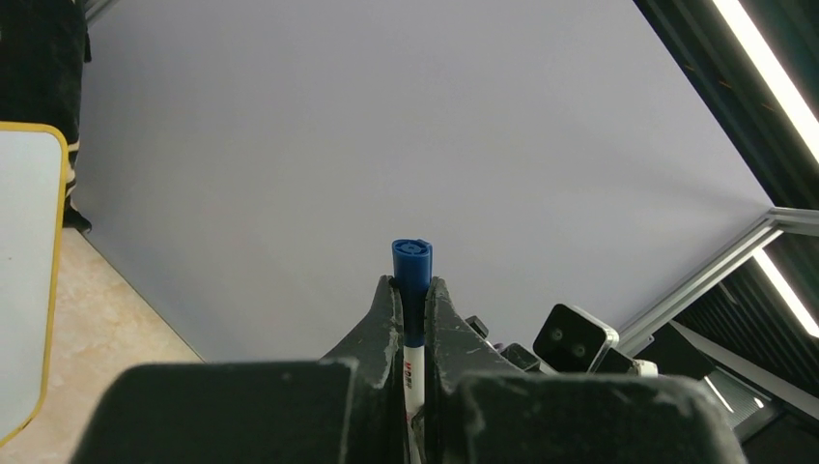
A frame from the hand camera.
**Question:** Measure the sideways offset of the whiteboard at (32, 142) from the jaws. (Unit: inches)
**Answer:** left: 11.8 in

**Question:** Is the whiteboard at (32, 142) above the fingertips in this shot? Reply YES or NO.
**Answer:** YES

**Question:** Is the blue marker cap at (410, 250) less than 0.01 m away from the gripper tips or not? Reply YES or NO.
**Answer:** NO

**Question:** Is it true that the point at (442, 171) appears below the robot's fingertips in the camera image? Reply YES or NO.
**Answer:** NO

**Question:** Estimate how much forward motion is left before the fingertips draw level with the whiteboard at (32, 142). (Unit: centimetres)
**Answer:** approximately 17.8 cm

